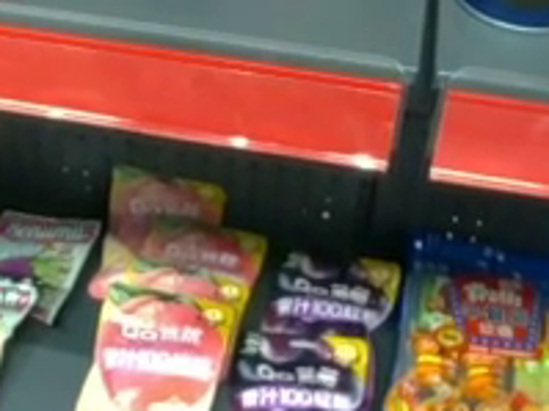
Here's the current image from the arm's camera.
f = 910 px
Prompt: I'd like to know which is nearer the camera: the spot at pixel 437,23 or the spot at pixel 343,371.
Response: The spot at pixel 437,23.

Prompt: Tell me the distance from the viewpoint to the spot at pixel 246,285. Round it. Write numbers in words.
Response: Thirty-two inches.

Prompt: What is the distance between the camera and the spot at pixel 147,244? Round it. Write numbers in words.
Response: Thirty-three inches.

